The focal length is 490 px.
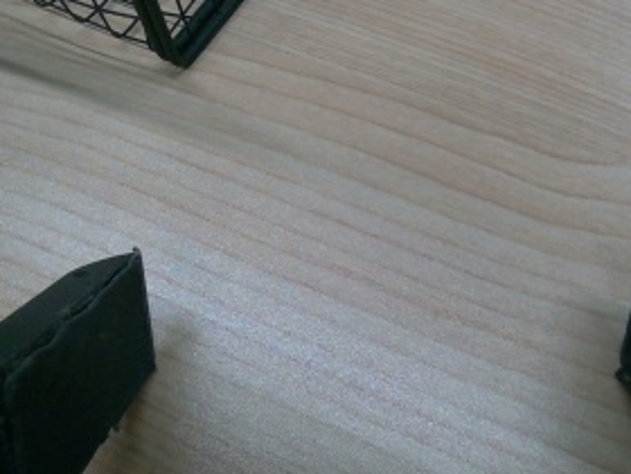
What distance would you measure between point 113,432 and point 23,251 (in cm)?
4.7

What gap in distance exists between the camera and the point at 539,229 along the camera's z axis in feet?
0.348

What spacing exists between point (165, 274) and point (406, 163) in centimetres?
6.0

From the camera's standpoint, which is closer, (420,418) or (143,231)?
(420,418)

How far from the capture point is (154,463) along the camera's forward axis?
9.0cm

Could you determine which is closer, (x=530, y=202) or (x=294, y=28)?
(x=530, y=202)

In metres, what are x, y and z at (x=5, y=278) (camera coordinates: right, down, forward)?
(-0.066, 0.009, 0.109)

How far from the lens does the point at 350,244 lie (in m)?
0.107

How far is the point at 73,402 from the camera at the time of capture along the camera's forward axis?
0.064 meters

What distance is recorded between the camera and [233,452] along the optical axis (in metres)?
0.090

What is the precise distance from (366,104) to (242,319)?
0.062 meters

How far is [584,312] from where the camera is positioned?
0.318ft

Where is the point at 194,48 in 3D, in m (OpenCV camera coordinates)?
(-0.032, -0.051, 0.134)

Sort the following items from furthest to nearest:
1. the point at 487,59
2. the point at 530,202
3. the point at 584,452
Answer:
the point at 487,59 → the point at 530,202 → the point at 584,452

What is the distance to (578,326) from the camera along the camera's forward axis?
0.096 meters

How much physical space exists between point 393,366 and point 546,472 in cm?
3.3

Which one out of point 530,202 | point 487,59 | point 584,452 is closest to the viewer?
point 584,452

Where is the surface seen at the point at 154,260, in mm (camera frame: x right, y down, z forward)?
(-35, 5, 109)

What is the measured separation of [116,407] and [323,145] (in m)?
0.073

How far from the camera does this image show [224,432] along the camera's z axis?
0.091 m

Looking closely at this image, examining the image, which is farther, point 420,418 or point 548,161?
point 548,161

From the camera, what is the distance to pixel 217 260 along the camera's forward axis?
0.108 meters

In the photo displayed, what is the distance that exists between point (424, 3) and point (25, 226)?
120 mm
